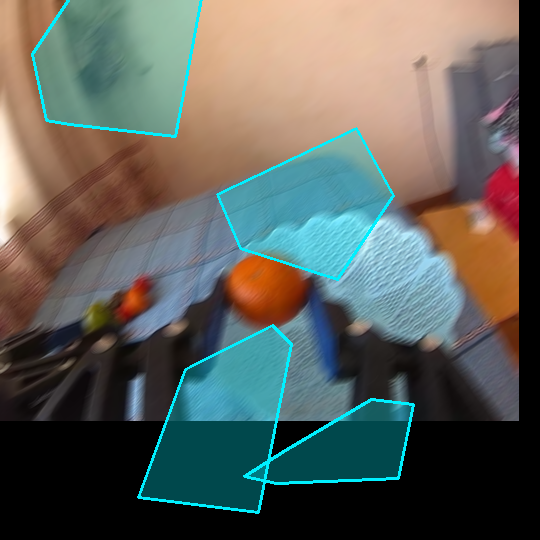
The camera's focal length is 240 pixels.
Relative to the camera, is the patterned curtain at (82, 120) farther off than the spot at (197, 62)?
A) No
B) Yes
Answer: A
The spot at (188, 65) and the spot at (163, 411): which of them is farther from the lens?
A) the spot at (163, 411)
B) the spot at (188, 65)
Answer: B
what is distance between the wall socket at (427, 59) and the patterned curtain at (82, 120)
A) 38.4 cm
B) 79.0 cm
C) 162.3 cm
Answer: C
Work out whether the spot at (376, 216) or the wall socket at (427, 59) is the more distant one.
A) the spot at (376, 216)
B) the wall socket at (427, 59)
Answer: B
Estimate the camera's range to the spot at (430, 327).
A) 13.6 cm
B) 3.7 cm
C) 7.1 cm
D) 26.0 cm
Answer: A
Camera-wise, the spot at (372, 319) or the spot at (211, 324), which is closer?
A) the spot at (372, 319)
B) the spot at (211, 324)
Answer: B
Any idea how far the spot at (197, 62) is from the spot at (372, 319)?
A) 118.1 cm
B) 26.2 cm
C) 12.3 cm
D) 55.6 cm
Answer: A
